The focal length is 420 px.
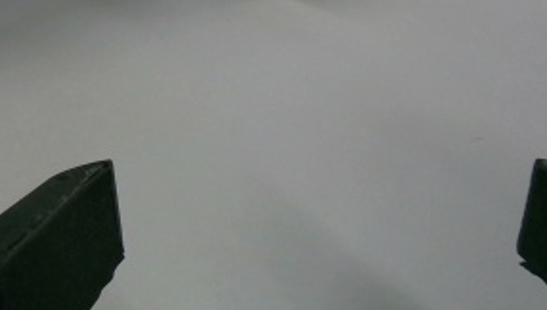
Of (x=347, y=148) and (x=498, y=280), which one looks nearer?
(x=498, y=280)

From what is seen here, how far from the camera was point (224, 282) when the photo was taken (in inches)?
6.03

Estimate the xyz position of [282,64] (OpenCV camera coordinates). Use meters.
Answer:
(0.005, -0.051, 0.232)

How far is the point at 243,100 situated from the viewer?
21.6 cm

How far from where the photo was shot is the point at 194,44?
0.254 meters

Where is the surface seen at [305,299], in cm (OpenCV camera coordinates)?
(1.1, 5.1, 14.6)

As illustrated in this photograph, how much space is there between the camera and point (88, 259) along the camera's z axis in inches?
3.05

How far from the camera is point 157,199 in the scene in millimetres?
181

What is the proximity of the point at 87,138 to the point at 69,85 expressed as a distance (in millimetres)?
51

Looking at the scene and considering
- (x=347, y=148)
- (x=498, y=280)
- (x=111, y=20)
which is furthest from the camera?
(x=111, y=20)

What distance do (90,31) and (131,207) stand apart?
0.156 m

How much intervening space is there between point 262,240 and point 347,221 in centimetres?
3.4

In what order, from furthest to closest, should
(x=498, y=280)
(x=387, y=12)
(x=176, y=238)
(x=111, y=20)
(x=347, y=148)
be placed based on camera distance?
(x=111, y=20), (x=387, y=12), (x=347, y=148), (x=176, y=238), (x=498, y=280)

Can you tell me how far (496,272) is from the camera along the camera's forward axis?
0.473 ft

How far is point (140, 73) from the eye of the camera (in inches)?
9.49

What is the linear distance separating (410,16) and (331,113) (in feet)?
0.313

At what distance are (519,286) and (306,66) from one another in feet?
0.475

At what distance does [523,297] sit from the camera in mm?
138

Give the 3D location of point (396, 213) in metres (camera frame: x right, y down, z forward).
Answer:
(0.049, 0.023, 0.164)

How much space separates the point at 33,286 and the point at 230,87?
172 mm

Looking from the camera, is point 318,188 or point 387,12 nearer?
point 318,188

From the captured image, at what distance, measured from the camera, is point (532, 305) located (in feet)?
0.445

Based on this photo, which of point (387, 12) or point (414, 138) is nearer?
point (414, 138)
